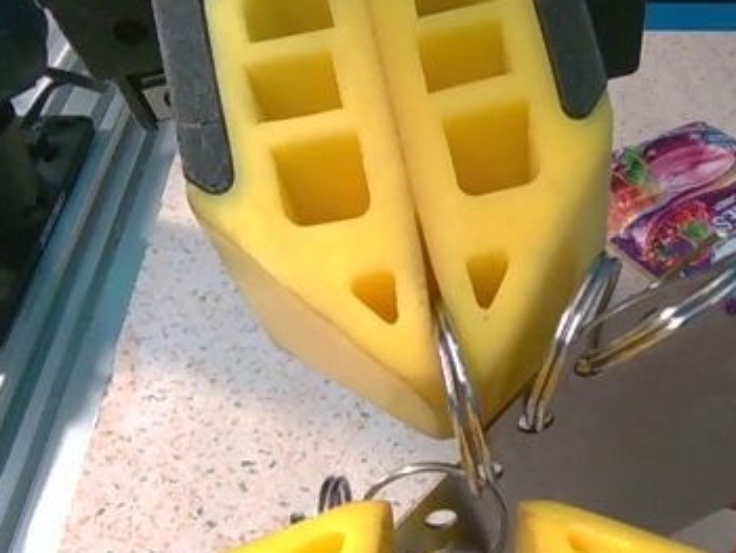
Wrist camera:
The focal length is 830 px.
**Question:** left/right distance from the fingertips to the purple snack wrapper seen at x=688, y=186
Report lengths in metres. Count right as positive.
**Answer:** 0.132

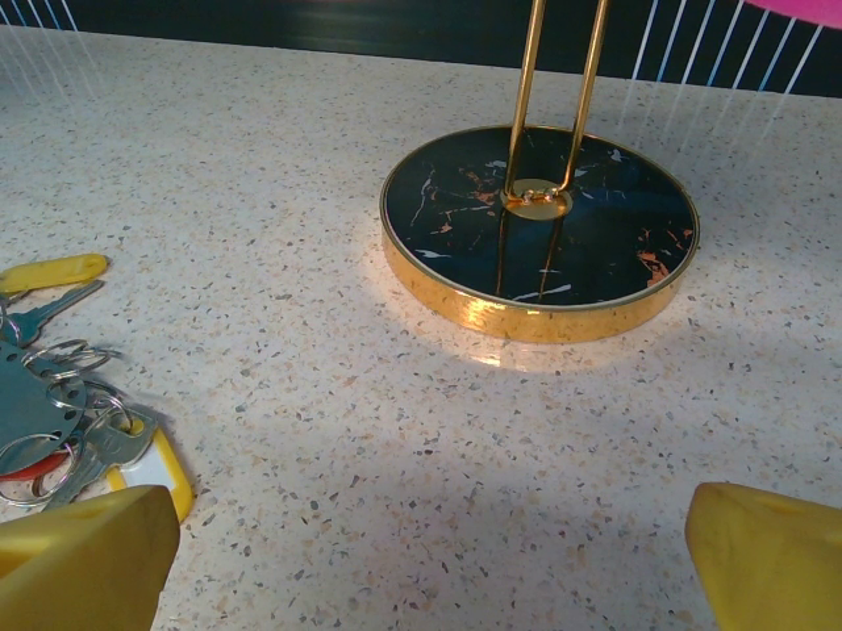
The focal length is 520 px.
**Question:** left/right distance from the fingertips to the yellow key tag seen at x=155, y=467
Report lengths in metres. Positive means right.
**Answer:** -0.096

